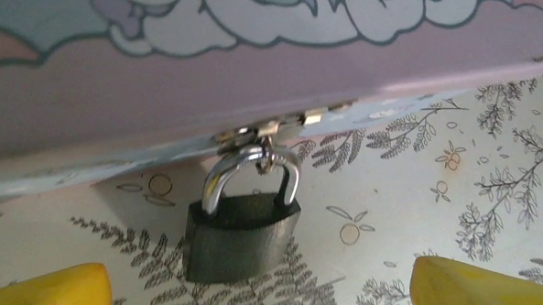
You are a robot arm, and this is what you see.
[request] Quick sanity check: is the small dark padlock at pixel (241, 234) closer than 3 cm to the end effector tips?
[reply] yes
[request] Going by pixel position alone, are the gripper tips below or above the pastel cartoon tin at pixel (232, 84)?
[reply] Below.
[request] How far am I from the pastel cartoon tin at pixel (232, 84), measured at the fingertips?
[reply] Roughly 2.4 in.
